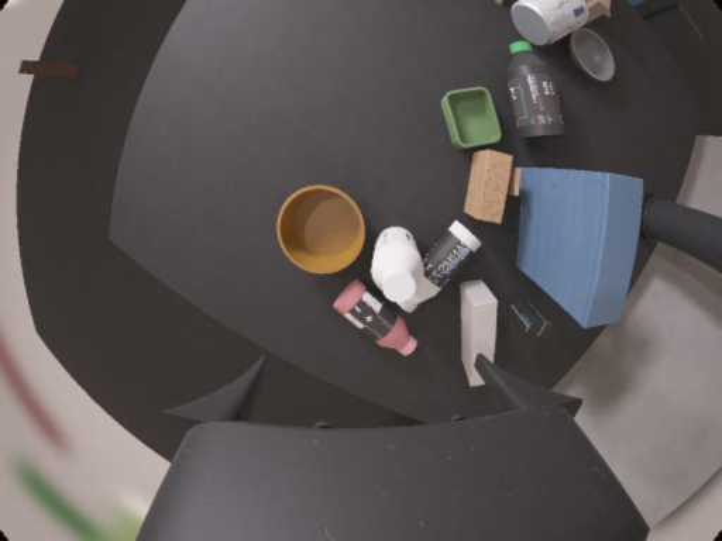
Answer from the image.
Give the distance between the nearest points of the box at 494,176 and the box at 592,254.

4 cm.

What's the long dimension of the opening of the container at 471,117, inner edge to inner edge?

7 cm.

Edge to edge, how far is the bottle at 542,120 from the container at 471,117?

3 cm.

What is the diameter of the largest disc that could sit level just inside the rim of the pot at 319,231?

10 cm.

